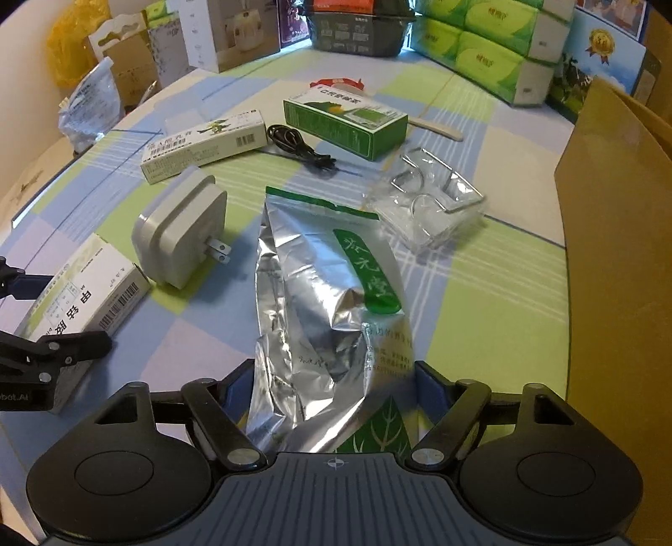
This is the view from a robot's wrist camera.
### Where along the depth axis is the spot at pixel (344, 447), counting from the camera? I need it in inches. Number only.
4

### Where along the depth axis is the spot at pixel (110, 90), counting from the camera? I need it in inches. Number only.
28

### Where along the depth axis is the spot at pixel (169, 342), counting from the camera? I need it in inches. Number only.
7

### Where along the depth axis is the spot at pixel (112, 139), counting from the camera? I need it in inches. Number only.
13

